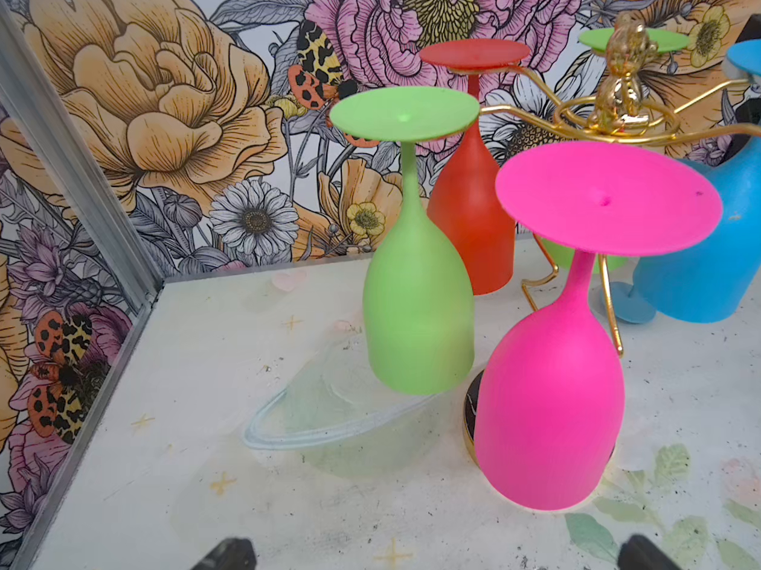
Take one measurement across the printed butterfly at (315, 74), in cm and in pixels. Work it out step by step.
Actual size ≈ 7.0 cm
Edges: (292, 89), (339, 60)
Size in pixels = √((339 − 292)² + (89 − 60)²) = 55 px
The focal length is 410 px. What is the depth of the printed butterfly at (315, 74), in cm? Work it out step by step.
Depth = focal length × actual size ÷ size in pixels = 410 × 7.0 ÷ 55 = 52.2 cm
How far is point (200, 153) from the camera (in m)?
0.560
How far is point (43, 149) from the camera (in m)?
0.488
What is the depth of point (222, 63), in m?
0.499
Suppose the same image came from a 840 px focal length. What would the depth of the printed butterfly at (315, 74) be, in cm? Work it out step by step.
Depth = focal length × actual size ÷ size in pixels = 840 × 7.0 ÷ 55 = 106.9 cm
